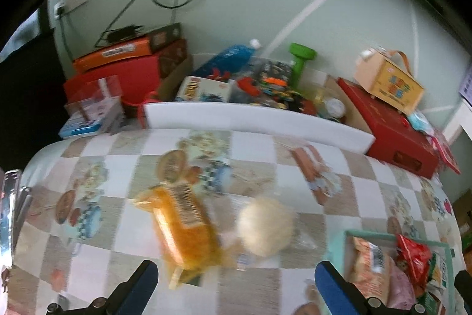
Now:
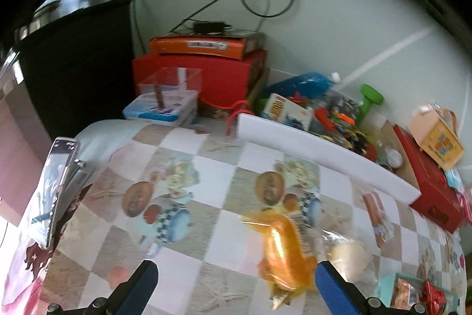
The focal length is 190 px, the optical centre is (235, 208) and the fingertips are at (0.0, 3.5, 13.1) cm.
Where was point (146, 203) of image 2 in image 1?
[70, 208]
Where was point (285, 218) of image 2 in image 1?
[164, 190]
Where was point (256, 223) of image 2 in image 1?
[139, 202]
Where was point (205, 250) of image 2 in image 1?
[113, 240]
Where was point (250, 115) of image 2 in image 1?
[156, 103]
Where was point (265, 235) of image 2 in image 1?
[153, 213]
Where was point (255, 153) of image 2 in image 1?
[160, 137]
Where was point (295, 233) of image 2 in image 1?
[172, 203]
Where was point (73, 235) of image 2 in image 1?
[23, 249]
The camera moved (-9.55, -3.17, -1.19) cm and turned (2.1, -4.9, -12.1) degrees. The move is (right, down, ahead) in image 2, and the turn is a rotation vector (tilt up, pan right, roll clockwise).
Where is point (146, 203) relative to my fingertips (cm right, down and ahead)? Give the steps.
Same point in image 1: (70, 208)
Lens distortion: too large to triangulate
Estimated depth ≈ 22.2 cm
Right of the camera ≈ -11.2 cm
Down from the camera ≈ -0.7 cm
From the fingertips = (right, down, depth) − fingertips = (-11.2, -0.7, 22.2) − (0.0, 3.5, 13.1) = (-11.2, -4.2, 9.1) cm
Would closing now pinch that exact spot? no
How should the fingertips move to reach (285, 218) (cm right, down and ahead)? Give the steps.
Same point in image 1: (164, 190)
Lens distortion: small
With the camera's turn undone = (164, 190) rotated by (-2.1, 4.9, 12.1) degrees = (187, 185)
Parallax in x = 187 − 285 = -98 px
Pixels from centre = 187 − 235 = -48 px
Depth = (focal length × move right − pixels from centre × move ahead) ÷ parallax = (190 × (-9.55) − (-48) × (-1.19)) ÷ (-98) = (-1814.5 − 57.12) ÷ (-98) = -1871.62 ÷ (-98) = 19.1 cm
Right of the camera ≈ 5.2 cm
Down from the camera ≈ 1.0 cm
From the fingertips = (right, down, depth) − fingertips = (5.2, 1.0, 19.1) − (0.0, 3.5, 13.1) = (5.2, -2.5, 6.0) cm
Would closing now pinch that exact spot? no
